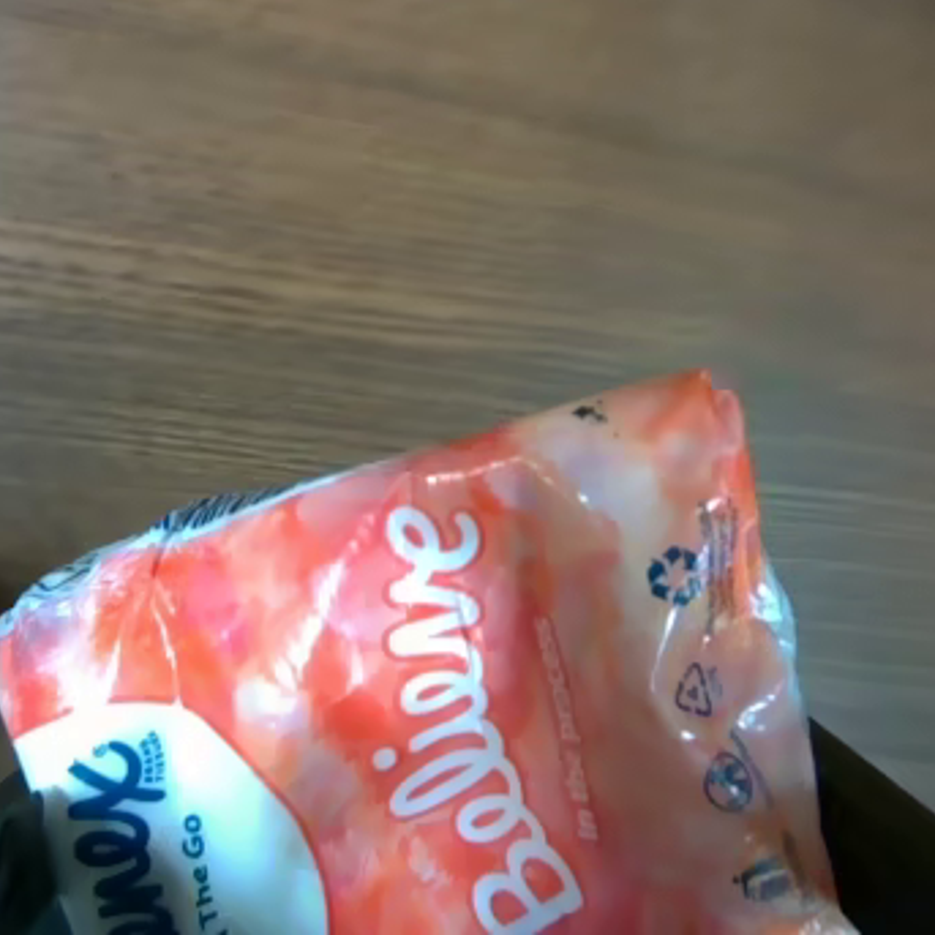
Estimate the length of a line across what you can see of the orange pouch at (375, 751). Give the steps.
Real size: about 6.3 cm
Opposite edges: (48, 833), (794, 647)
Size in pixels = sqrt((794 - 48)^2 + (833 - 647)^2) = 769 px
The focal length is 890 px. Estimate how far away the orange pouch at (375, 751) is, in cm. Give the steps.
Depth = focal length * real size / size in pixels = 890 * 6.3 / 769 = 7.3 cm
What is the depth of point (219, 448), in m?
0.179
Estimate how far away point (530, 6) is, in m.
0.196
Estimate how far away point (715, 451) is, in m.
0.074
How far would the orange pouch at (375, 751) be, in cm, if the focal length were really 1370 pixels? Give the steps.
Depth = focal length * real size / size in pixels = 1370 * 6.3 / 769 = 11.2 cm
